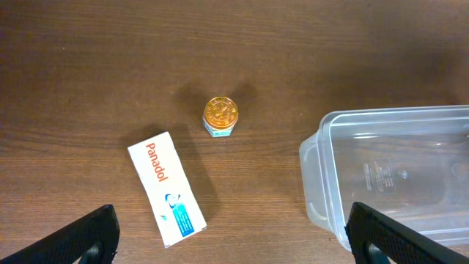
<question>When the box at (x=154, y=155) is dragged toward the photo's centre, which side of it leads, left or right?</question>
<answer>right</answer>
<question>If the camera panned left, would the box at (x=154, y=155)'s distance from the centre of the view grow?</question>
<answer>no</answer>
